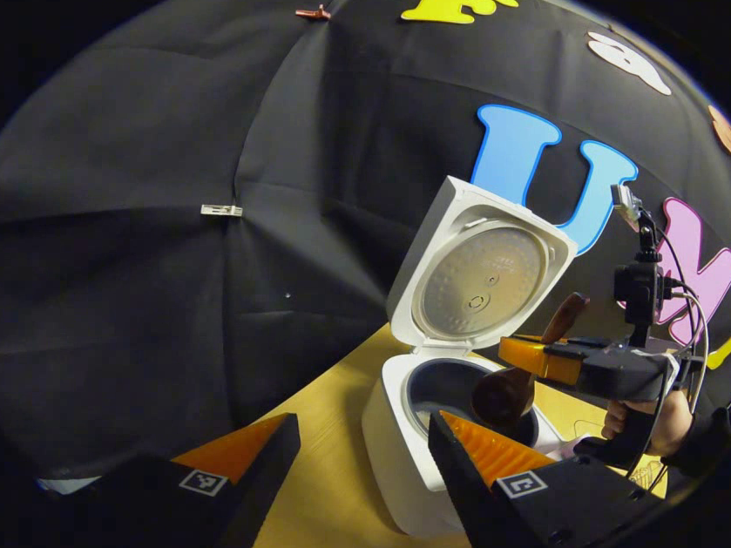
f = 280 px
Weighing the point at (261,252) against the cooker at (410,449) for camera distance, the nearer is the cooker at (410,449).
The range from the camera to the point at (139,215) is 377mm.
Of the point at (201,472) and the point at (448,321), the camera is farther from the point at (448,321).
The distance from the camera to the point at (365,495) comes out to 255mm.
